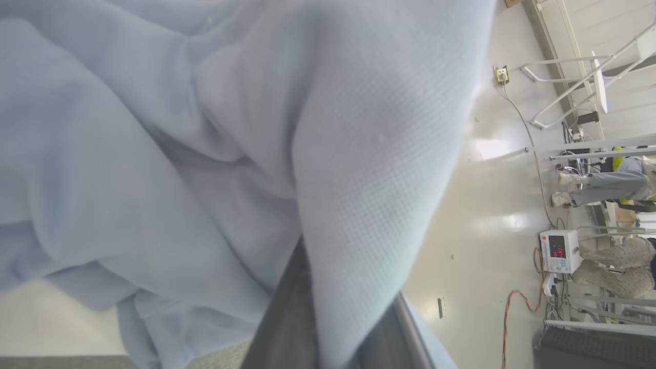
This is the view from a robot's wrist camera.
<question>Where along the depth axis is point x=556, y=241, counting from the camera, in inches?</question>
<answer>It's roughly 83.9in from the lens.</answer>
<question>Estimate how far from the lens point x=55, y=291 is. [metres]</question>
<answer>It's 0.109m away.</answer>
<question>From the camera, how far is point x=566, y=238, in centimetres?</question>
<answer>I'd estimate 209.6cm.</answer>
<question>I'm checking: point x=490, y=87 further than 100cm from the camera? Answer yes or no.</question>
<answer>Yes.</answer>
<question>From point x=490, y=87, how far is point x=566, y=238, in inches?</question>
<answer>Roughly 57.9in in a straight line.</answer>
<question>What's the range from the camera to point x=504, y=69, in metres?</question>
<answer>Somewhere near 1.966m.</answer>
